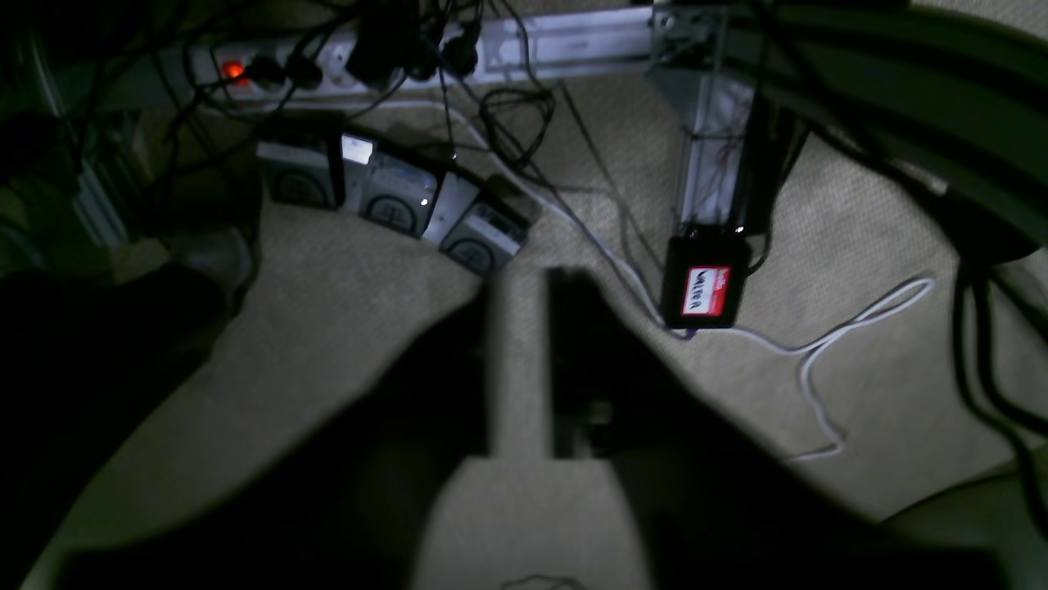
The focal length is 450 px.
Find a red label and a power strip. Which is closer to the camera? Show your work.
Red label: pixel (706, 282), depth ≈ 58.5 cm
Power strip: pixel (327, 66), depth ≈ 45.3 cm
Comparison: 45.3 < 58.5
Answer: power strip
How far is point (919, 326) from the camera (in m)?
0.738
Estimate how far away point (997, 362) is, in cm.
78.4
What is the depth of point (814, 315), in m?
0.741
